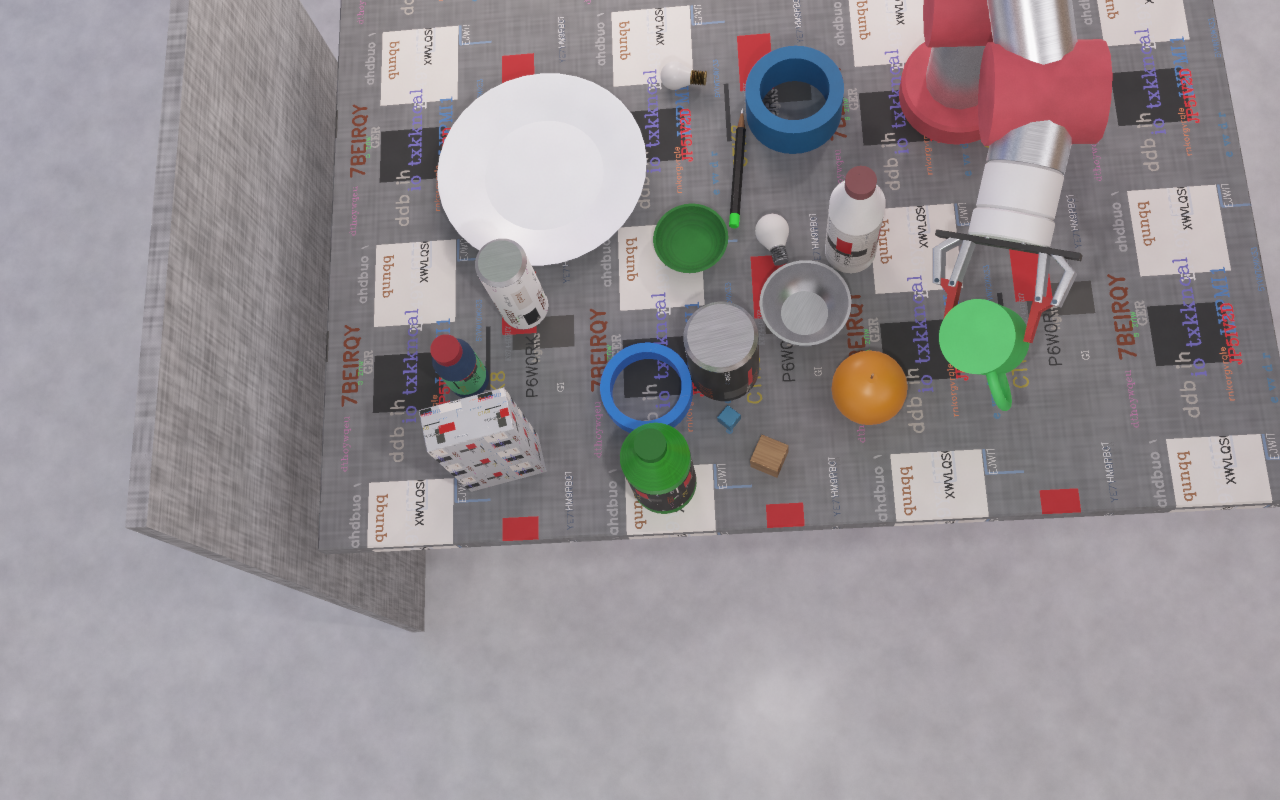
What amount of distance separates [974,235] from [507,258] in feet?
1.489

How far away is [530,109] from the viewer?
143.2cm

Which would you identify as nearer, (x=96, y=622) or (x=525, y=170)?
(x=525, y=170)

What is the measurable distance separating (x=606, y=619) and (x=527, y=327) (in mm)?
769

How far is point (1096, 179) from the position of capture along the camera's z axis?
1.348 metres

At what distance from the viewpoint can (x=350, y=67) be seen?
4.863 feet

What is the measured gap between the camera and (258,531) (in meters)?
1.371

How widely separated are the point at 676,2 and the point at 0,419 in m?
1.471

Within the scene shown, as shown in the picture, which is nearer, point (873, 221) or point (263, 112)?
point (873, 221)

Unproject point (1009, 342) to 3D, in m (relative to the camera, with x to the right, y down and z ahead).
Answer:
(0.335, -0.052, 1.128)

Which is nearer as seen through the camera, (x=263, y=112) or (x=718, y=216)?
(x=718, y=216)

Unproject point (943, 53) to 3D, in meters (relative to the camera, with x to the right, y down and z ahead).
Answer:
(0.310, -0.354, 1.271)

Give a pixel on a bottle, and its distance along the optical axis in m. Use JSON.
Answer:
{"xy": [659, 467], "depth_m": 1.166}

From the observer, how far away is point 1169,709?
186.8 cm

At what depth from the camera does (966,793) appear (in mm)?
1864

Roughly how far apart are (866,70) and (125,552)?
146.5 centimetres

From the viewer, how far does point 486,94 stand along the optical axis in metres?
1.428

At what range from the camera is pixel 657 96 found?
1430mm

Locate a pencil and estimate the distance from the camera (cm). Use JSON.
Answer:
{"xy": [737, 173], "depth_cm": 138.1}
